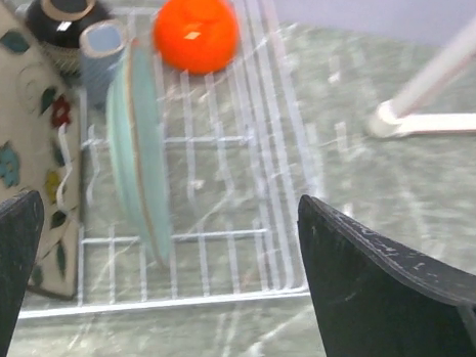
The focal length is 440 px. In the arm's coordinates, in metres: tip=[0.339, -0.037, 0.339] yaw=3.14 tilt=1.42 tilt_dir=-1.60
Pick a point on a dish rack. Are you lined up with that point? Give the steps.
Dish rack: pixel (234, 136)
Spot straight below the gripper: (125, 336)
Offset right in the image ~ 0.114 m
Offset up in the image ~ 0.229 m
Image right, in the arm's axes = (cos(yaw), sin(yaw)) = (cos(3.14), sin(3.14)) = (-1.000, 0.002)
Image up, in the arm's axes = (-sin(yaw), cos(yaw)) = (-0.002, -1.000)
Move = offset right * image right + offset up * image up = 0.114 * (-1.000, 0.002) + 0.229 * (-0.002, -1.000) = (-0.114, -0.229) m
New position = tip + move = (0.339, -0.037) + (-0.114, -0.229) = (0.225, -0.266) m
Distance to move = sqrt((-0.114)**2 + (-0.229)**2) = 0.256 m
Lined up (within 0.02 m)? 0.256 >= 0.02, so no
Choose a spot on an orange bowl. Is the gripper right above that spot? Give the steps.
Orange bowl: pixel (196, 36)
Spot straight below the gripper: (125, 336)
Offset right in the image ~ 0.053 m
Offset up in the image ~ 0.313 m
Image right, in the arm's axes = (cos(yaw), sin(yaw)) = (cos(3.14), sin(3.14)) = (-1.000, 0.002)
Image up, in the arm's axes = (-sin(yaw), cos(yaw)) = (-0.002, -1.000)
Move = offset right * image right + offset up * image up = 0.053 * (-1.000, 0.002) + 0.313 * (-0.002, -1.000) = (-0.054, -0.313) m
New position = tip + move = (0.339, -0.037) + (-0.054, -0.313) = (0.285, -0.350) m
Distance to move = sqrt((-0.054)**2 + (-0.313)**2) = 0.318 m
Lined up (within 0.02 m)? 0.318 >= 0.02, so no
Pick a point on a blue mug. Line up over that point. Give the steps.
Blue mug: pixel (102, 37)
Spot straight below the gripper: (125, 336)
Offset right in the image ~ -0.048 m
Offset up in the image ~ 0.258 m
Image right, in the arm's axes = (cos(yaw), sin(yaw)) = (cos(3.14), sin(3.14)) = (-1.000, 0.002)
Image up, in the arm's axes = (-sin(yaw), cos(yaw)) = (-0.002, -1.000)
Move = offset right * image right + offset up * image up = -0.048 * (-1.000, 0.002) + 0.258 * (-0.002, -1.000) = (0.047, -0.258) m
New position = tip + move = (0.339, -0.037) + (0.047, -0.258) = (0.386, -0.295) m
Distance to move = sqrt(0.047**2 + (-0.258)**2) = 0.262 m
Lined up before moving (within 0.02 m)? 0.262 >= 0.02, so no
